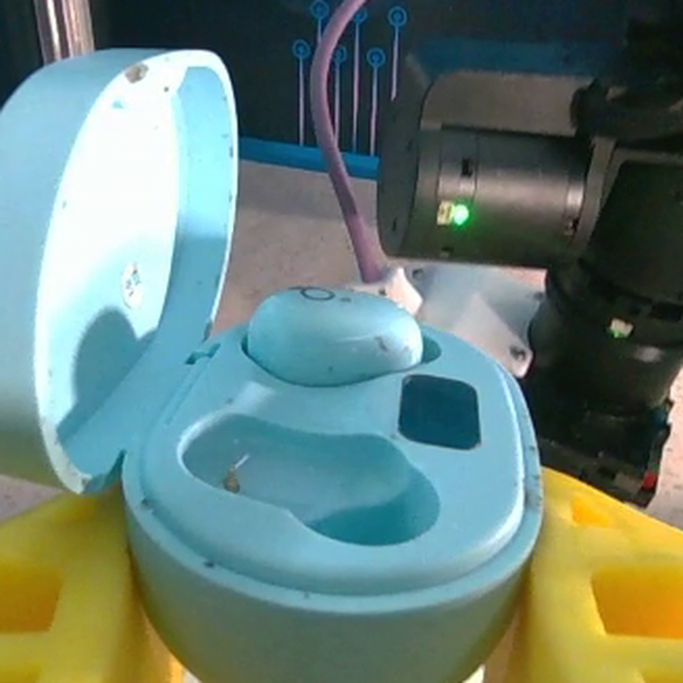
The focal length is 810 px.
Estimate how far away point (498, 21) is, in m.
0.680
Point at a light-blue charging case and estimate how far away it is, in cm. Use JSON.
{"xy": [359, 511], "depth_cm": 7.3}
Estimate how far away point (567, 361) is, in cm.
29.6
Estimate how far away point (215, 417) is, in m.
0.078
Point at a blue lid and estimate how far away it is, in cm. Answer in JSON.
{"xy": [86, 271], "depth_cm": 8.3}
